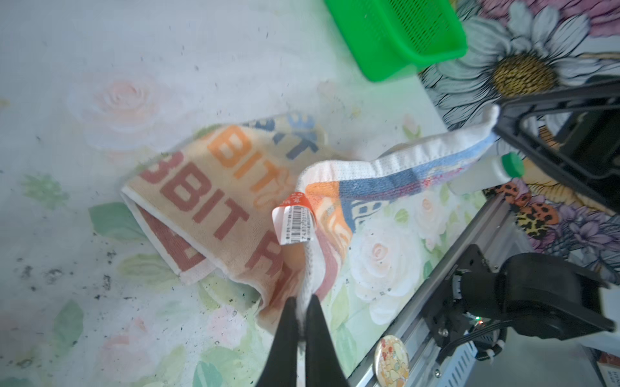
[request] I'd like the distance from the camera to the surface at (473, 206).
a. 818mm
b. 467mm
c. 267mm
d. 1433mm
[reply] b
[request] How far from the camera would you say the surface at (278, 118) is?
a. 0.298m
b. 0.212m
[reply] a
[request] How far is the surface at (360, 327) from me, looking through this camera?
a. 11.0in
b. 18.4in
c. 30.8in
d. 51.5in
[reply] a
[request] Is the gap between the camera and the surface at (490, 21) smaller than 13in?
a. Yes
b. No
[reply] b
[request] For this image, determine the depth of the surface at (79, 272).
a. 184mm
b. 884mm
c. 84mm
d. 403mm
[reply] a
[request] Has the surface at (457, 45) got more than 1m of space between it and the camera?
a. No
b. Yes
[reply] a
